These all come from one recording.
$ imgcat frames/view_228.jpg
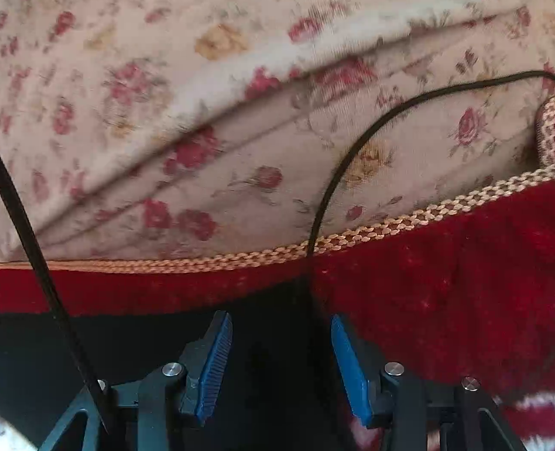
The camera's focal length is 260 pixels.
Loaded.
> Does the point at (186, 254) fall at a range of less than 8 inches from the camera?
Yes.
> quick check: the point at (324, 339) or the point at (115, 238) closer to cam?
The point at (324, 339).
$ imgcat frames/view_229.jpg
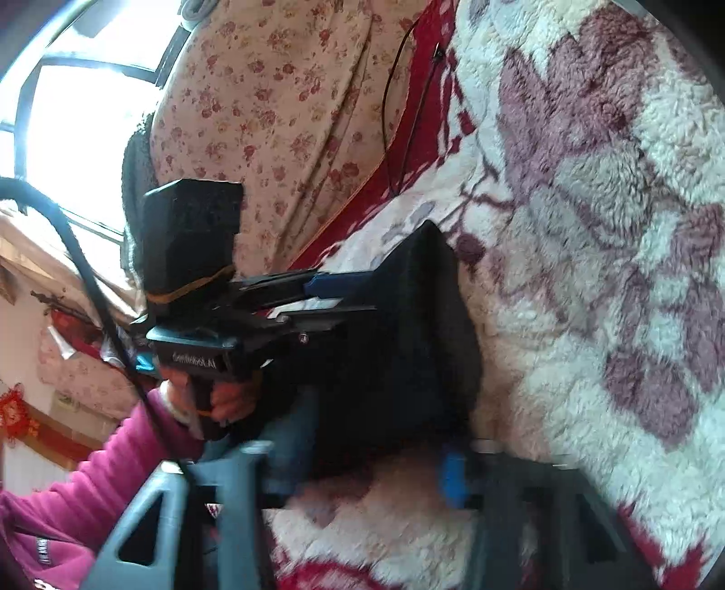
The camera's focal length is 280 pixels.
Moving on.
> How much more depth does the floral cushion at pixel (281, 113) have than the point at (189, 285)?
About 8.6 inches.
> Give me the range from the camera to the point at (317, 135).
About 13.6 inches.
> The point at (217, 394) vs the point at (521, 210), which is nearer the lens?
The point at (521, 210).
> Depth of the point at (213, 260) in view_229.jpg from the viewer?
About 6.6 inches.
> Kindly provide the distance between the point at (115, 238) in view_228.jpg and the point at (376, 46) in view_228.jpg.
About 7.2 inches.
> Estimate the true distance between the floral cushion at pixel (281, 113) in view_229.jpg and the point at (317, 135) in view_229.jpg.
About 4.0 inches.
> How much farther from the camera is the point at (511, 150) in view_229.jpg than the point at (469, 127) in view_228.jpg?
1.2 inches.
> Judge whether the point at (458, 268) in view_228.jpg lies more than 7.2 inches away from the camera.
No.
